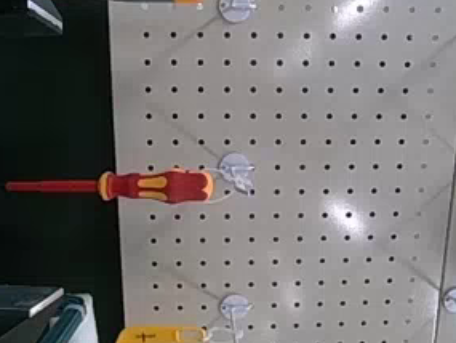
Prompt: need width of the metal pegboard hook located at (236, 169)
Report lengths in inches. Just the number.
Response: 1.2

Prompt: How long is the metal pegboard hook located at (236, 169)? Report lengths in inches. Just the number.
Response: 1.9

